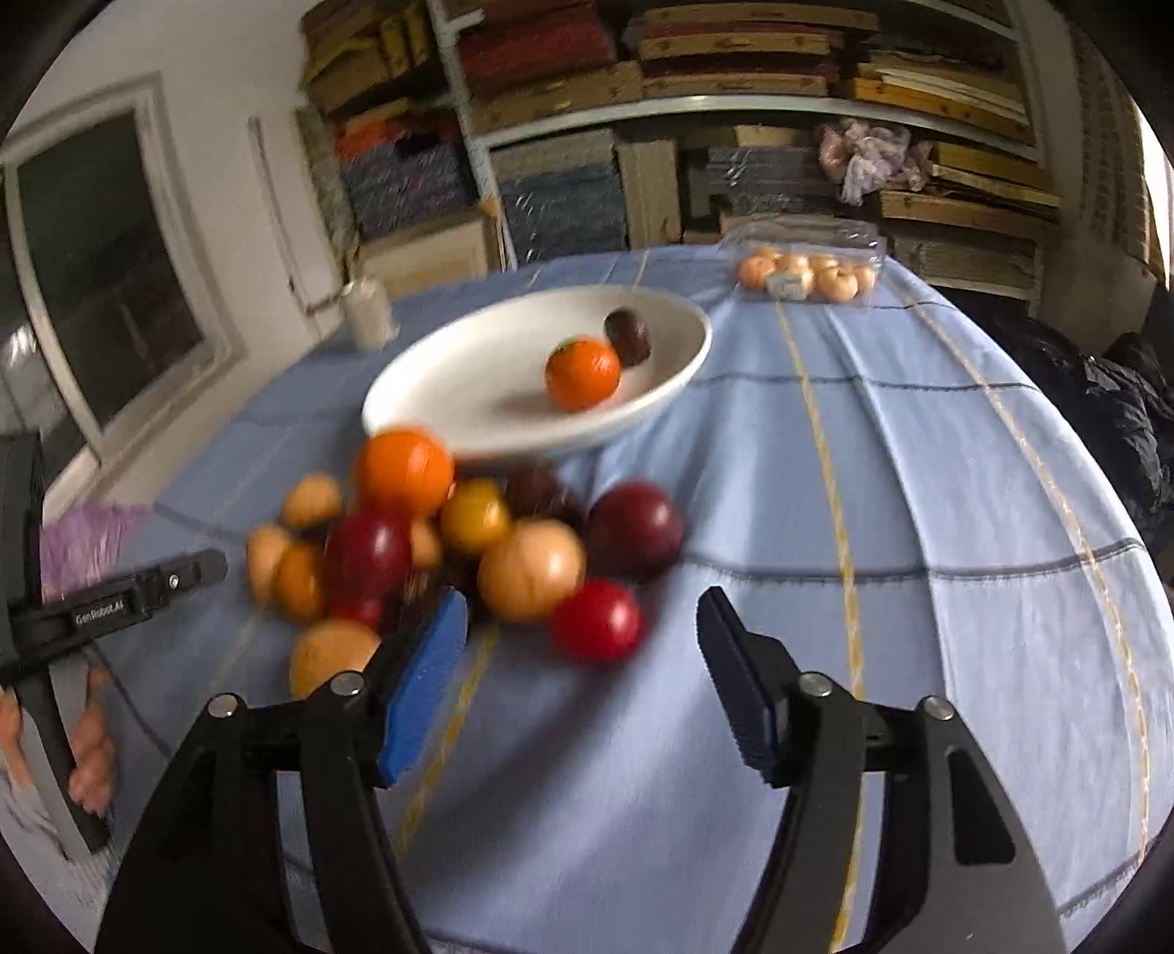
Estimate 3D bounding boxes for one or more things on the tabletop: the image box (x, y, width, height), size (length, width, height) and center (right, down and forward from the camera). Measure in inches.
- red round fruit: [547, 579, 96, 84], [1.2, 1.1, 0.9], [0.2, 2.3, 6.3] in

